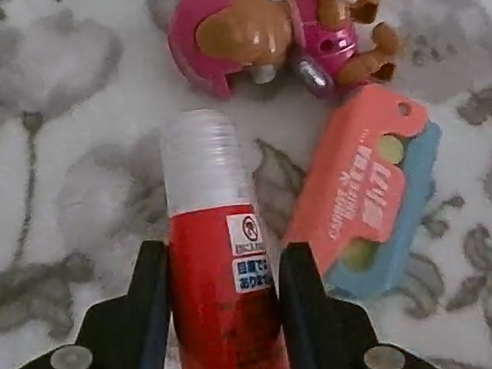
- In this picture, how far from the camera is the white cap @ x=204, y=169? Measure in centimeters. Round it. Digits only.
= 11
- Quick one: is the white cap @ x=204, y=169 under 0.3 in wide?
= No
